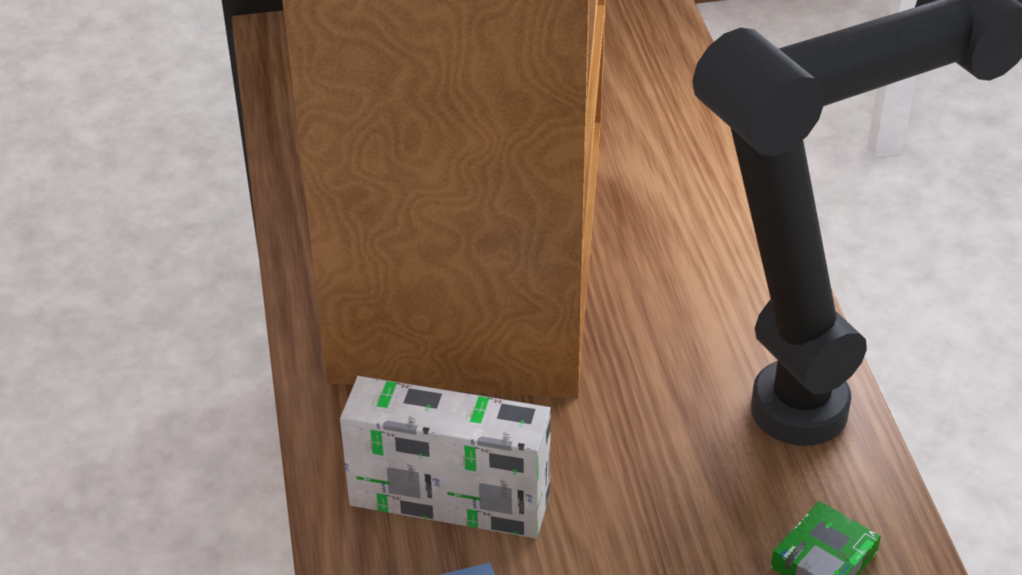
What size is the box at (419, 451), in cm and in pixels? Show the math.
Physical size ≈ 20.5 cm
Opposite edges: (342, 439), (549, 473)
Size in the image = √((549 - 342)² + (473 - 439)²) = 210 px
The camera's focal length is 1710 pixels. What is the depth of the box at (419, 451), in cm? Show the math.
Distance from the camera = focal length × physical size / size in the image = 1710 × 20.5 / 210 = 166.9 cm
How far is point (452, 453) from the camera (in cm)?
165.2
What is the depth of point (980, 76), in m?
1.63
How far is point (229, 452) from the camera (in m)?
2.80
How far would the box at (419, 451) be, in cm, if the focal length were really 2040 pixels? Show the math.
Distance from the camera = focal length × physical size / size in the image = 2040 × 20.5 / 210 = 199.1 cm
